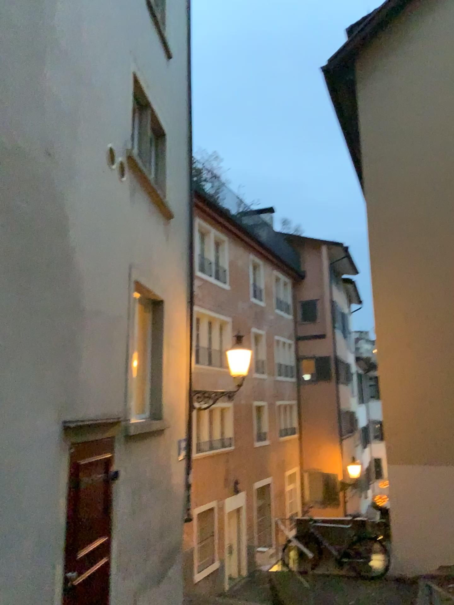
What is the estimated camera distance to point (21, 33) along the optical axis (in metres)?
3.35

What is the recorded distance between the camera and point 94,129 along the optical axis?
4785 mm

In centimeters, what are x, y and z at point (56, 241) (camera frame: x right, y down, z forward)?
(-132, -43, 394)

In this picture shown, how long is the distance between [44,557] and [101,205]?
3017mm

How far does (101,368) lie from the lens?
470cm

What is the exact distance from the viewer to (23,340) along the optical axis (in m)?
3.41

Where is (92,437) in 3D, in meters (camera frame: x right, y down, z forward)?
(-1.15, 1.21, 4.31)

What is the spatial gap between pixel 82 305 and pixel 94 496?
5.30ft

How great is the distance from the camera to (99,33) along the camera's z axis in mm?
4801

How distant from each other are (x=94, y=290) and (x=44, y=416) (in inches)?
52.4

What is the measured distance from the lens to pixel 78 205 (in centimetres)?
433

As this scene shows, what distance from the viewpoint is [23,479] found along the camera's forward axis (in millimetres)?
3324

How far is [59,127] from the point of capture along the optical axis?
13.1ft

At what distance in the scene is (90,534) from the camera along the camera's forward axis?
4.07 m

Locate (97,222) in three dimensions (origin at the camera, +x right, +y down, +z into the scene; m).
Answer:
(-1.21, -0.69, 4.71)
